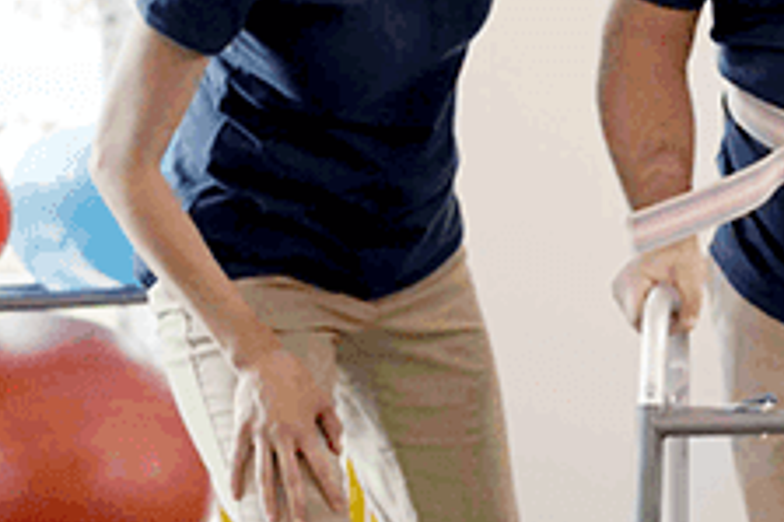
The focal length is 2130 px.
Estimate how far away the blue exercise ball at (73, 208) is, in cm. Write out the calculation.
Edges: (49, 133), (102, 288)
Actual size ≈ 29.8 cm
Size in pixels = √((102 - 49)² + (288 - 133)²) = 164 px
Distance from the camera = focal length · actual size / size in pixels = 2130 · 29.8 / 164 = 387.0 cm
